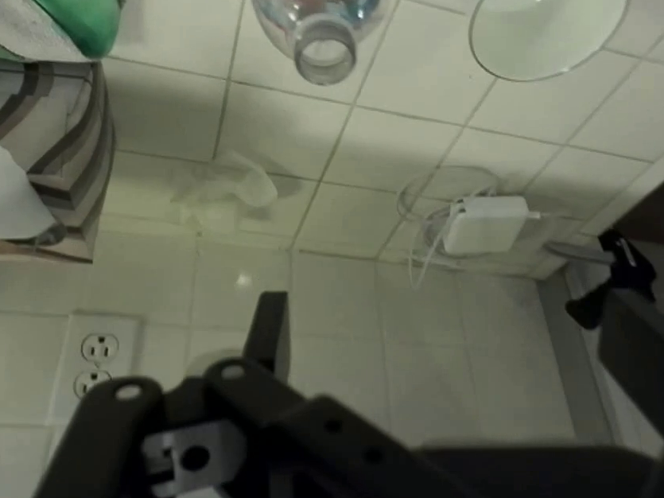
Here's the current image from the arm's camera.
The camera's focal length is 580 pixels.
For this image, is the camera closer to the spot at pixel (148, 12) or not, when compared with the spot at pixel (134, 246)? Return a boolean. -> True
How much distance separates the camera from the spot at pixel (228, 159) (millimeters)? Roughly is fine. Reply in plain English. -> 578 mm.
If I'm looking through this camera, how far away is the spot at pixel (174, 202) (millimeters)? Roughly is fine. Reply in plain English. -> Depth: 600 mm.
